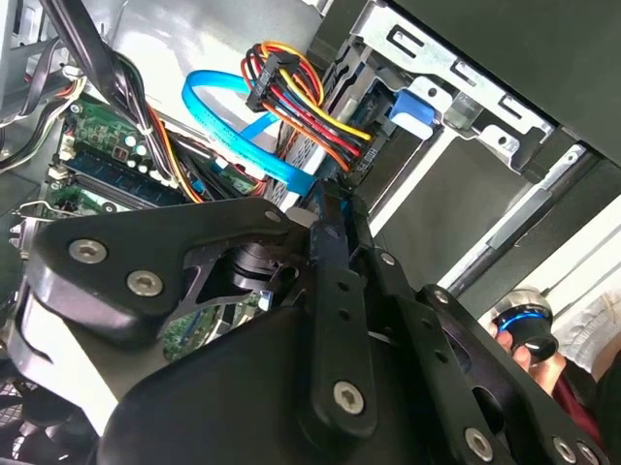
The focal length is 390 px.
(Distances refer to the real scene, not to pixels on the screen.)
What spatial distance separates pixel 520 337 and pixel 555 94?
327 mm

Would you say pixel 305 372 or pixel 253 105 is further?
pixel 253 105

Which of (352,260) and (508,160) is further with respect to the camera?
(508,160)

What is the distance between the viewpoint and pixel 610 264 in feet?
1.30

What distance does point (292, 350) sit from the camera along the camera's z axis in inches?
2.99

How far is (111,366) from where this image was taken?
0.06m

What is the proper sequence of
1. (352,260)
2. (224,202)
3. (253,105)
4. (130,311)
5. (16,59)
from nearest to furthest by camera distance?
(130,311) → (224,202) → (352,260) → (253,105) → (16,59)

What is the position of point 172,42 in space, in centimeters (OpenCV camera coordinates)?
(-9.8, -13.6, 27.5)

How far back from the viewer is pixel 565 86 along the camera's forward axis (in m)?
0.13

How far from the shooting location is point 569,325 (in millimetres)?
596

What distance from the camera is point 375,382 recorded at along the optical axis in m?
0.08

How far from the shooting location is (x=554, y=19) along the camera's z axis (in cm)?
11.6

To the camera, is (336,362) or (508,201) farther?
(508,201)

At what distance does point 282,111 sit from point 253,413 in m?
0.12

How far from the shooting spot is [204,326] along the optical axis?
1.141 ft

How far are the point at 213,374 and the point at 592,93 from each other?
5.73 inches

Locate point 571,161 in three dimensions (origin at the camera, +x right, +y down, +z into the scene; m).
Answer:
(0.101, -0.027, 0.147)

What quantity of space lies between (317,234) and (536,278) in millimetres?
381

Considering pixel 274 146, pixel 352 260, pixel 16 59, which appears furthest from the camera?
pixel 274 146

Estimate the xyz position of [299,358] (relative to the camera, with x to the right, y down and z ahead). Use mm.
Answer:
(-2, 24, 73)

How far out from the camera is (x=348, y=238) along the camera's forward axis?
134 mm

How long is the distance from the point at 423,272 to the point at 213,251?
0.559 feet

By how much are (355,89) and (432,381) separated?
0.411ft
